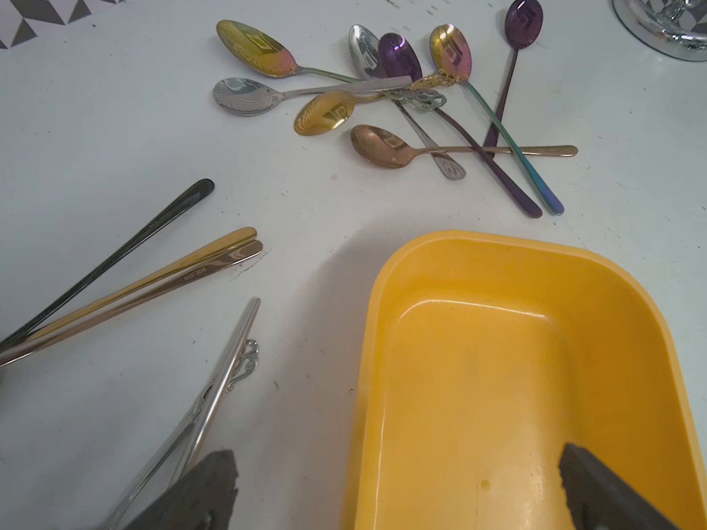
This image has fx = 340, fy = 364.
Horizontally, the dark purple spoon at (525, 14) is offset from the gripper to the right.
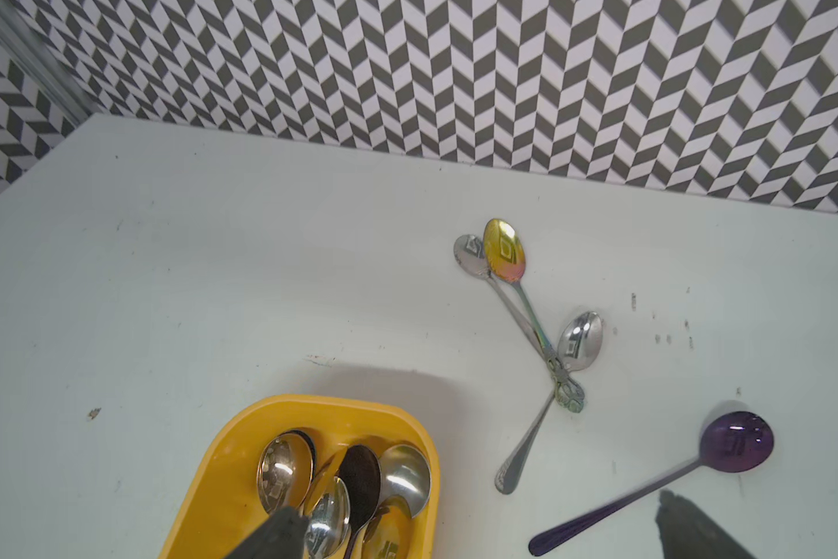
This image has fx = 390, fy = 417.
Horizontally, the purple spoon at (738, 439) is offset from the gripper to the right.
